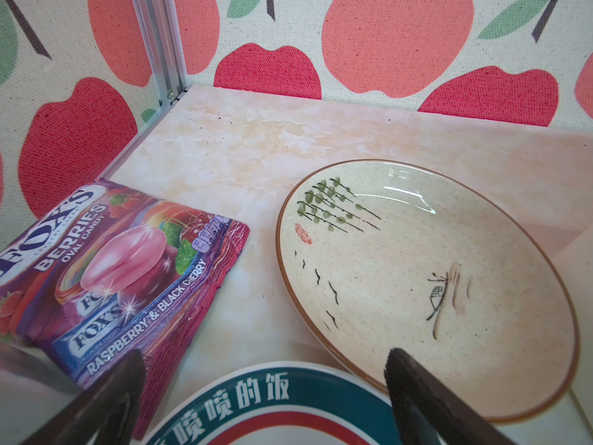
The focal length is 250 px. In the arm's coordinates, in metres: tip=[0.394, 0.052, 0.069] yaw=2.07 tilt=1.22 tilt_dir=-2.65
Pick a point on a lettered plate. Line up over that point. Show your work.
Lettered plate: pixel (280, 402)
Going straight down, the gripper lands at: (264, 384)
Gap right in the image ≈ 0.008 m
Gap up in the image ≈ -0.006 m
Image right, in the arm's axes = (cos(yaw), sin(yaw)) = (cos(2.07), sin(2.07)) = (-0.479, 0.878)
Image up, in the arm's axes = (-sin(yaw), cos(yaw)) = (-0.878, -0.479)
Move = gap right * image right + gap up * image up = 0.008 * (-0.479, 0.878) + (-0.006) * (-0.878, -0.479) = (0.001, 0.010) m
Goal = tip + move = (0.394, 0.052) + (0.001, 0.010) = (0.395, 0.062) m
Length of the move = sqrt(0.001^2 + 0.010^2) = 0.010 m
Lined up already (within 0.02 m)? 0.010 < 0.02, so yes
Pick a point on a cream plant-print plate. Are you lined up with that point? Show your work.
Cream plant-print plate: pixel (413, 269)
Going straight down, the gripper lands at: (264, 384)
Gap right in the image ≈ 0.109 m
Gap up in the image ≈ 0.070 m
Image right, in the arm's axes = (cos(yaw), sin(yaw)) = (cos(2.07), sin(2.07)) = (-0.479, 0.878)
Image up, in the arm's axes = (-sin(yaw), cos(yaw)) = (-0.878, -0.479)
Move = gap right * image right + gap up * image up = 0.109 * (-0.479, 0.878) + 0.070 * (-0.878, -0.479) = (-0.114, 0.062) m
Goal = tip + move = (0.394, 0.052) + (-0.114, 0.062) = (0.280, 0.114) m
Length of the move = sqrt((-0.114)^2 + 0.062^2) = 0.130 m
Lined up (within 0.02 m)? 0.130 >= 0.02, so no
